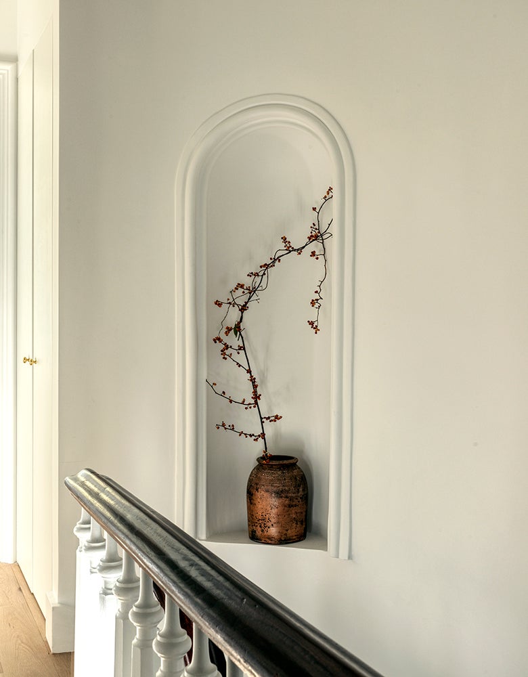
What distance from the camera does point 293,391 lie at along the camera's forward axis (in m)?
3.22

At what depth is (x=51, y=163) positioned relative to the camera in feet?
10.3

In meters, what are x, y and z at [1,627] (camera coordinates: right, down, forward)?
(-1.18, 1.29, 3.17)

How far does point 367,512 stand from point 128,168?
67.1 inches

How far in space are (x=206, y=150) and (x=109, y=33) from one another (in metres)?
0.64

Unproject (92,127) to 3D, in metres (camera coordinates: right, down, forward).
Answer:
(-0.72, -0.88, 2.96)

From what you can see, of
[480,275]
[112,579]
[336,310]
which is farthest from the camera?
[336,310]

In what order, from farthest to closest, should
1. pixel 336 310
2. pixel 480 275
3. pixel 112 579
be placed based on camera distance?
pixel 336 310 → pixel 480 275 → pixel 112 579

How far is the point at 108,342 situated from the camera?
3.01 metres

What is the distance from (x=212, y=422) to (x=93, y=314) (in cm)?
71

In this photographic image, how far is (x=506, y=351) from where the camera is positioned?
2.23 meters

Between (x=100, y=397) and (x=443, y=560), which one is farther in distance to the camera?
(x=100, y=397)

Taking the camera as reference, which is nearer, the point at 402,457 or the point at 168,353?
the point at 402,457

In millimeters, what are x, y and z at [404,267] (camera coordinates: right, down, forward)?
(501, -255, 2533)

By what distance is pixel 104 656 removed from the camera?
1073 mm

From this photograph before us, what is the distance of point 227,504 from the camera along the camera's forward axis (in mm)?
3234

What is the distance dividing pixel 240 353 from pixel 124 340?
53 cm

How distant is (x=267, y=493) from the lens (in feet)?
9.86

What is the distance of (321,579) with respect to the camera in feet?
9.37

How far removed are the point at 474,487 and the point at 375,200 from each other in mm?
1076

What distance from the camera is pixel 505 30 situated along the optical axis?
2217 mm

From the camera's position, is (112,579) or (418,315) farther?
(418,315)

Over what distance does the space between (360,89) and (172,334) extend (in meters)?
1.24
